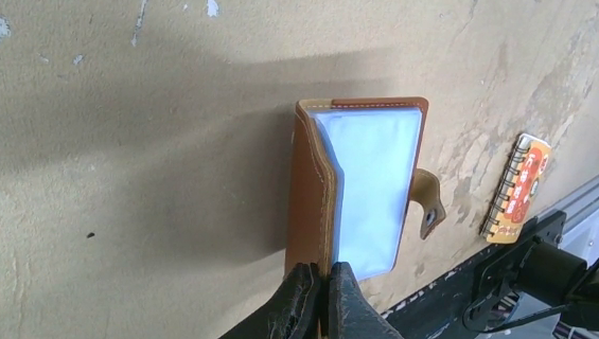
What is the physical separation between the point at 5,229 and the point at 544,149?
433mm

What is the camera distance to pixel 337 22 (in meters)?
0.227

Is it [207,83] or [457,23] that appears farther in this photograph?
[457,23]

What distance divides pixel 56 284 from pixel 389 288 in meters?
0.239

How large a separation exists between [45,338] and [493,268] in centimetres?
39.5

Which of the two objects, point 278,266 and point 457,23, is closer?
point 278,266

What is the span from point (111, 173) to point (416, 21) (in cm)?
18.2

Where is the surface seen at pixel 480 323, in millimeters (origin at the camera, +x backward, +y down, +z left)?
(-481, 173, -203)

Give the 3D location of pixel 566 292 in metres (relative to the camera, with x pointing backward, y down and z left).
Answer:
(-0.437, 0.128, -0.277)

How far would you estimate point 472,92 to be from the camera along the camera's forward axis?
1.070 ft

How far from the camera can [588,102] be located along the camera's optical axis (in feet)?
1.607

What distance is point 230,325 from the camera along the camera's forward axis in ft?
0.832

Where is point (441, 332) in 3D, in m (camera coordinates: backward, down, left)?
(-0.432, 0.162, -0.141)

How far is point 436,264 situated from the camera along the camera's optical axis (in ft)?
1.270

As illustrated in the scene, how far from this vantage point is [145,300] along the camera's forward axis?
0.214m

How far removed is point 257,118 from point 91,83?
0.236 ft

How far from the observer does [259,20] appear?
0.201 meters

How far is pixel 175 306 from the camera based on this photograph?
0.226m

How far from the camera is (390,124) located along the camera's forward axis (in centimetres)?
20.9

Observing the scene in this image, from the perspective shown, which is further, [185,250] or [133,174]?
[185,250]

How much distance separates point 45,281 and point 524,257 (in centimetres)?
46.0

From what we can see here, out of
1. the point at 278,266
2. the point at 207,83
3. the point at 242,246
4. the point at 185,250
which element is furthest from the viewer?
the point at 278,266

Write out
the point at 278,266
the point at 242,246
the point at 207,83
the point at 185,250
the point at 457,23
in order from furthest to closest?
the point at 457,23
the point at 278,266
the point at 242,246
the point at 185,250
the point at 207,83
